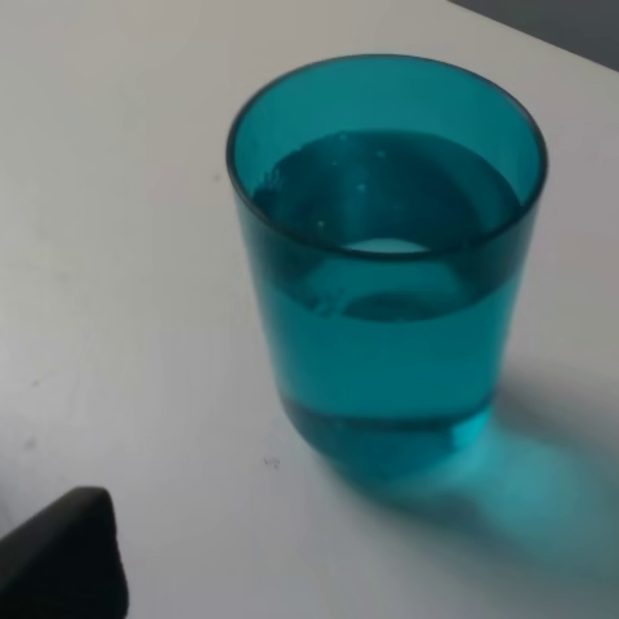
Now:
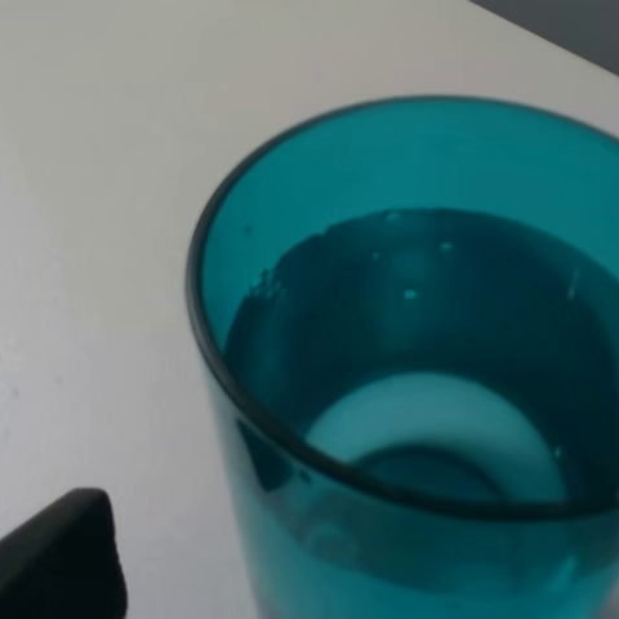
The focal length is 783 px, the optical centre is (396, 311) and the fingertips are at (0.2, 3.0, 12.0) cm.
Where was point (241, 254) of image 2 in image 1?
[252, 162]
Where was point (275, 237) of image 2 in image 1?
[271, 152]
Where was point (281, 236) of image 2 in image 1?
[274, 151]
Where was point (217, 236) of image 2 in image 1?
[239, 148]
